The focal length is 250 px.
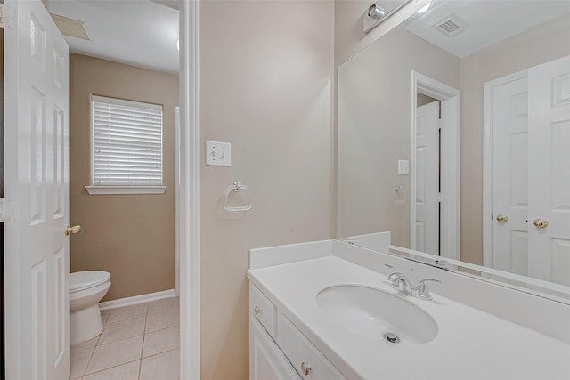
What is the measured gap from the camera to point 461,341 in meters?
0.65

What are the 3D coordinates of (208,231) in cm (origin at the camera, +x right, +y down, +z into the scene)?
(-35, 19, 115)

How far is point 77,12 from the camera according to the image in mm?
1789

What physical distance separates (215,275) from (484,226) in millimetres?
1103

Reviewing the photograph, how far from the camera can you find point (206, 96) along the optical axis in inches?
44.4

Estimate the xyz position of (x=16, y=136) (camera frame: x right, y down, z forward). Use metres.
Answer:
(-0.98, -0.20, 0.91)

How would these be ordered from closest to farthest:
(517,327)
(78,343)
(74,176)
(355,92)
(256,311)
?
(517,327) < (256,311) < (355,92) < (78,343) < (74,176)

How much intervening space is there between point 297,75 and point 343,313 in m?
1.20

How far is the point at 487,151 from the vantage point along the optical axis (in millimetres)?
843

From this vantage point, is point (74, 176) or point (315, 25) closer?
point (315, 25)

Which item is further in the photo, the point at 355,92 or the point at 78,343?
the point at 78,343

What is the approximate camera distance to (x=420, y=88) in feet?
3.43

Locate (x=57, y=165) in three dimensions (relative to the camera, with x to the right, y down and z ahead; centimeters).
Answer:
(-120, -13, 131)

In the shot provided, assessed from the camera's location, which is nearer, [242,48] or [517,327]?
[517,327]

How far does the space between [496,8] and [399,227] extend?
33.7 inches

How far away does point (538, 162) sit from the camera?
0.73 m

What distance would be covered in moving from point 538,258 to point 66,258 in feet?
7.20

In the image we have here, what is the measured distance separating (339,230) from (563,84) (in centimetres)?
104

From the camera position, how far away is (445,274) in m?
0.91

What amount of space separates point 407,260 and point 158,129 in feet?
8.45

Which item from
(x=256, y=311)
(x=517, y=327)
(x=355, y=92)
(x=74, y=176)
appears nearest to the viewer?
(x=517, y=327)

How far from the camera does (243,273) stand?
1224 mm

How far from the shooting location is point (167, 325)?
2.09m
